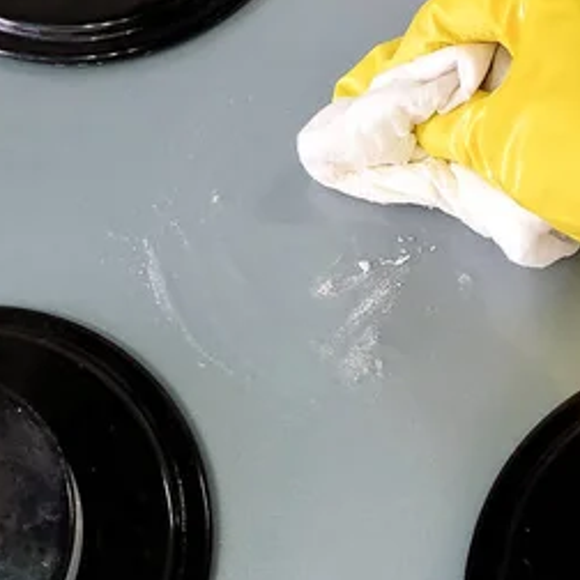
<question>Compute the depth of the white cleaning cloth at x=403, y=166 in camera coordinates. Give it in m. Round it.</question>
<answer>0.58m</answer>
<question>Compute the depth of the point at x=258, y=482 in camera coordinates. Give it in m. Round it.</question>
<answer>0.56m</answer>
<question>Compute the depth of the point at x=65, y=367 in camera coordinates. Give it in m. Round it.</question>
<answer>0.57m</answer>
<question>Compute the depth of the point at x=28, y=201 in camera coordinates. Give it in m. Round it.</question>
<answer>0.60m</answer>
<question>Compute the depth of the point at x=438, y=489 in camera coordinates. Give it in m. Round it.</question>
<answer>0.56m</answer>
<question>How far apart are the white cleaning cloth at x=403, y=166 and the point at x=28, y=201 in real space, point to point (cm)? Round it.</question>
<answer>13cm</answer>
